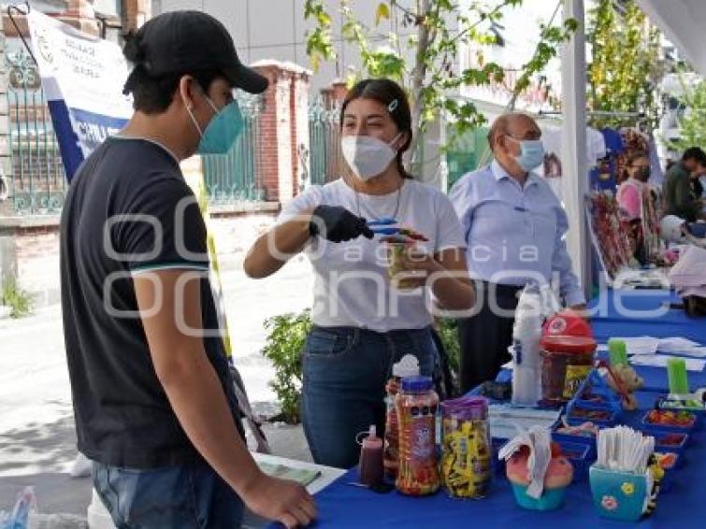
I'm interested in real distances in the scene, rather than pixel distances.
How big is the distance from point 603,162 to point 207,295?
4640mm

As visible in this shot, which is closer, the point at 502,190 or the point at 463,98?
the point at 502,190

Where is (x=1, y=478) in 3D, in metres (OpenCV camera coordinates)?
(-1.75, 1.06, 4.07)

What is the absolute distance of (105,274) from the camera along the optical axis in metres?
1.39

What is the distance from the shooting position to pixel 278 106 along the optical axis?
41.1 feet

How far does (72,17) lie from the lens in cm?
936

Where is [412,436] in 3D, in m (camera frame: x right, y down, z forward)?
(0.12, 0.33, 1.57)

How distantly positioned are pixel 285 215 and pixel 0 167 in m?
7.37

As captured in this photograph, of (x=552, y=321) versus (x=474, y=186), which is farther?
(x=474, y=186)

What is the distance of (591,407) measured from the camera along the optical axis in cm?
199

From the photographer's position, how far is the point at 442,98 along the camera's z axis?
5.50m

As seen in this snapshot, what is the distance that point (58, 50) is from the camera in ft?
10.5

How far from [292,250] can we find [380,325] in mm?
337

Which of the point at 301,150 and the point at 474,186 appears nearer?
the point at 474,186

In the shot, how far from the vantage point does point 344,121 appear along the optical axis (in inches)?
92.1

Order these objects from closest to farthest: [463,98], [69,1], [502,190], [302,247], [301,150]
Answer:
1. [302,247]
2. [502,190]
3. [463,98]
4. [69,1]
5. [301,150]

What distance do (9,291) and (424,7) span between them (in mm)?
5915

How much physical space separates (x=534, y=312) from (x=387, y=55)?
3.01m

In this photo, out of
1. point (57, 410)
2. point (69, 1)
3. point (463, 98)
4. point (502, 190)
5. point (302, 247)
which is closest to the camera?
point (302, 247)

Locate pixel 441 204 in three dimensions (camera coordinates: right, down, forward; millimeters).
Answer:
(256, -174, 2340)

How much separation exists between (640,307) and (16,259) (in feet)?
23.2

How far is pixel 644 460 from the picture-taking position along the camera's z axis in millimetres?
1508

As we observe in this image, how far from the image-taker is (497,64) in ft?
16.9
